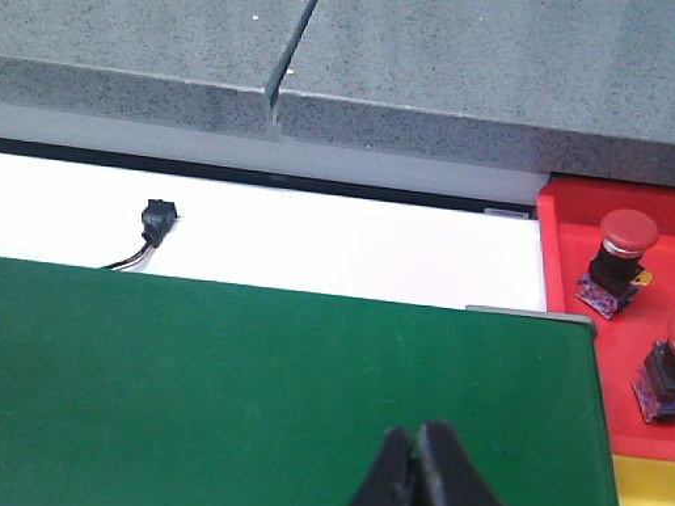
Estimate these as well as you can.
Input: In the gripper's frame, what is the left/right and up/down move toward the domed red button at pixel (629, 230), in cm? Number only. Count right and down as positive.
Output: (13.9, 3.6)
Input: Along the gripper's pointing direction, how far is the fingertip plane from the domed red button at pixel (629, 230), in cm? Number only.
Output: 32.1
